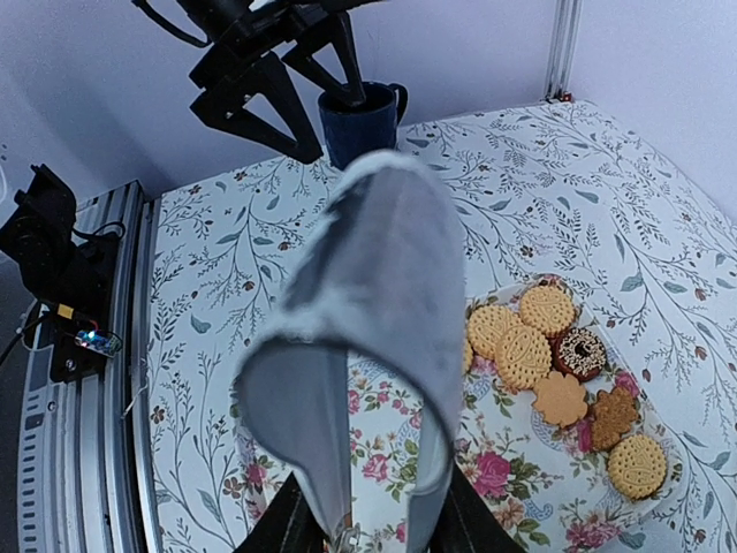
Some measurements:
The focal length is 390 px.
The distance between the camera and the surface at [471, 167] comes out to 18 inches.
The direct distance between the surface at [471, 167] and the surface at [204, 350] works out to 14 inches.
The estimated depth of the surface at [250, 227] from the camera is 16 inches.
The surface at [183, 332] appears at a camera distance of 13 inches.
